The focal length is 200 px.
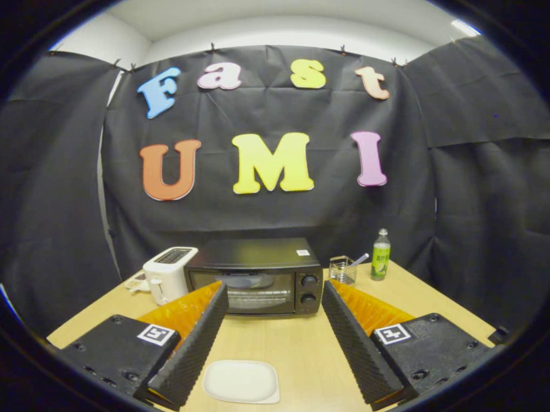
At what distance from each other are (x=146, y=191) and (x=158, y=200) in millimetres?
83

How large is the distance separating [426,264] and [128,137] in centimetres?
179.6

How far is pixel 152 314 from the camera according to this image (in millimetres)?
82

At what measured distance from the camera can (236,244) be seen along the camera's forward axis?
0.59m

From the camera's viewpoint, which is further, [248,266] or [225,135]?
[225,135]

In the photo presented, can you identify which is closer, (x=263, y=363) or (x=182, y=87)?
(x=263, y=363)

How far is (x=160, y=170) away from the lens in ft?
2.71

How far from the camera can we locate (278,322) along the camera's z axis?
0.44 m

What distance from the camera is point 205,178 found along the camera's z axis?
2.788 feet

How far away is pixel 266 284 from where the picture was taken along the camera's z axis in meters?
0.42

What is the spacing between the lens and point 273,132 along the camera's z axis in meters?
0.89

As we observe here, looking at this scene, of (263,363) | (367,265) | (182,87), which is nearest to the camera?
(263,363)

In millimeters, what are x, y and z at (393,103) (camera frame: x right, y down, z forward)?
(654, -661, 856)

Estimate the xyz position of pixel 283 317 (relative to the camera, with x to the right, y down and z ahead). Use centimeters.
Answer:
(2.0, 33.1, 45.7)

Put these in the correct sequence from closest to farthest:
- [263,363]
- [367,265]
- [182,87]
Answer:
[263,363], [367,265], [182,87]

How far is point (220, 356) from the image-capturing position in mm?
302

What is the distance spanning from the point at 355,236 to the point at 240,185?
0.58m

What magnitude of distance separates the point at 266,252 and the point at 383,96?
112.8 centimetres

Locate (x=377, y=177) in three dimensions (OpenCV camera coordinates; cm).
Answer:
(47.5, -15.7, 85.4)

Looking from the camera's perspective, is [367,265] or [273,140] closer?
[367,265]

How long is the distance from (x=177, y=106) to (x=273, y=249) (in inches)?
36.60

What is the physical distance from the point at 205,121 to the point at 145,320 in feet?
3.25

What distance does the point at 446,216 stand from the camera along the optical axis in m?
0.77
